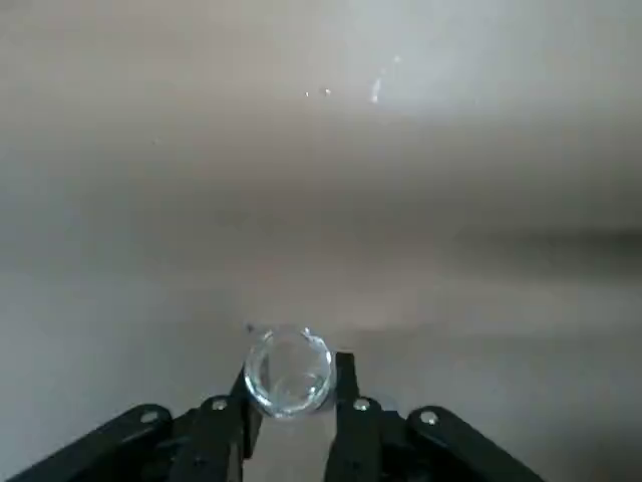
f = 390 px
dist the spot at pixel (275, 211) to the sample vial seen at (289, 372)? Answer: Approx. 5.1 inches.
